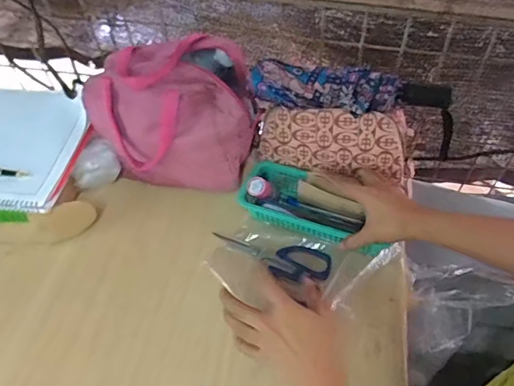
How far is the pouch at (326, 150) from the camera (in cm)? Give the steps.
Edges: (260, 118), (410, 154)
True size ~ 23.2 cm
Size in the image = sqrt((410 - 260)**2 + (154 - 118)**2) = 154 px
Focal length ~ 450 px
Distance from the camera = focal length * true size / size in the image = 450 * 23.2 / 154 = 67.8 cm
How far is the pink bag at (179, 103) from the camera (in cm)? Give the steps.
Edges: (88, 118), (255, 119)
True size ~ 24.7 cm
Size in the image = sqrt((255 - 88)**2 + (119 - 118)**2) = 167 px
Distance from the camera = focal length * true size / size in the image = 450 * 24.7 / 167 = 66.6 cm
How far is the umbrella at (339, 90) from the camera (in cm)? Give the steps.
Edges: (249, 80), (451, 99)
True size ~ 27.4 cm
Size in the image = sqrt((451 - 249)**2 + (99 - 80)**2) = 203 px
Distance from the camera = focal length * true size / size in the image = 450 * 27.4 / 203 = 60.7 cm
